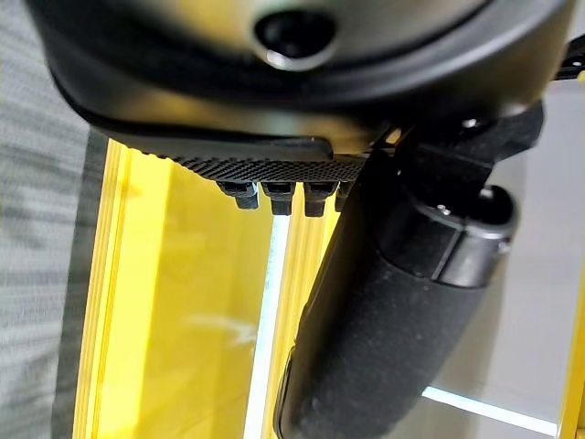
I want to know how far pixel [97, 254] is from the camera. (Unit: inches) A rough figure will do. 18 in
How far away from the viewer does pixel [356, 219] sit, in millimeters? 65 mm
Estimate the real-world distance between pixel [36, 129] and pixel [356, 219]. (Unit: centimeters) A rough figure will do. 72 cm
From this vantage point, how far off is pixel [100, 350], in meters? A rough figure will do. 0.45 m
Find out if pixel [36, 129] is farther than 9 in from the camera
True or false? true
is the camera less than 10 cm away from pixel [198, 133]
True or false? true
